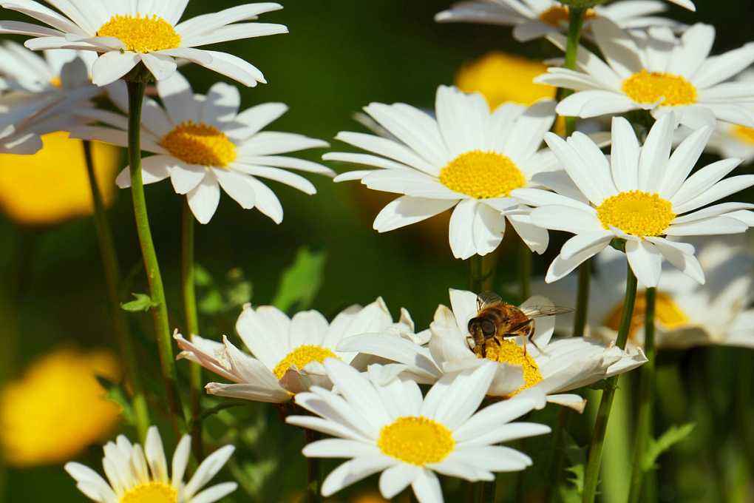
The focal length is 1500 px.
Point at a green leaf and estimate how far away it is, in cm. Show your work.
Pixel: (301, 280)
Opposite edges: (284, 311), (318, 252)
Size in pixels = √((318 - 284)² + (311 - 252)²) = 68 px
Physical size ≈ 1.2 cm
Depth = focal length × physical size / size in pixels = 1500 × 1.2 / 68 = 26.5 cm
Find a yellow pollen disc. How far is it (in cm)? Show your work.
Pixel: (483, 175)
Opposite edges: (440, 172), (525, 177)
Size in pixels = √((525 - 440)² + (177 - 172)²) = 85 px
Physical size ≈ 1.4 cm
Depth = focal length × physical size / size in pixels = 1500 × 1.4 / 85 = 24.7 cm
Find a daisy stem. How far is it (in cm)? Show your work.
Pixel: (151, 256)
Opposite edges: (129, 80), (178, 430)
Size in pixels = √((178 - 129)² + (430 - 80)²) = 353 px
Physical size ≈ 5.2 cm
Depth = focal length × physical size / size in pixels = 1500 × 5.2 / 353 = 22.1 cm
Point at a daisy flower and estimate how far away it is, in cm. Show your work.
Pixel: (508, 354)
Opposite edges: (343, 341), (644, 361)
Size in pixels = √((644 - 343)² + (361 - 341)²) = 302 px
Physical size ≈ 4.1 cm
Depth = focal length × physical size / size in pixels = 1500 × 4.1 / 302 = 20.4 cm
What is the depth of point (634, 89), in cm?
25.4
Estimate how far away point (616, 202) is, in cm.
22.2
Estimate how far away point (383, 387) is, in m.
0.203
